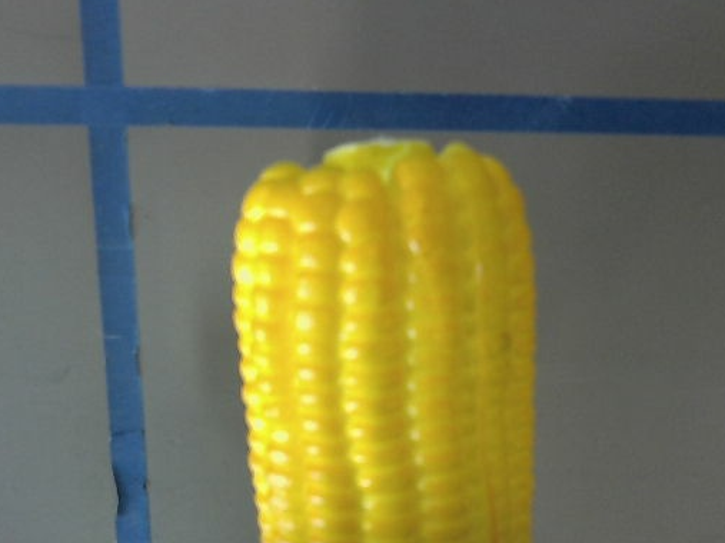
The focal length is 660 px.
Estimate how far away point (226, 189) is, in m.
0.181
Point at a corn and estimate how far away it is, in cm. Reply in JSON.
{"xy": [383, 287], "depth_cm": 9.2}
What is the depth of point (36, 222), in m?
0.179
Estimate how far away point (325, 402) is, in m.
0.097
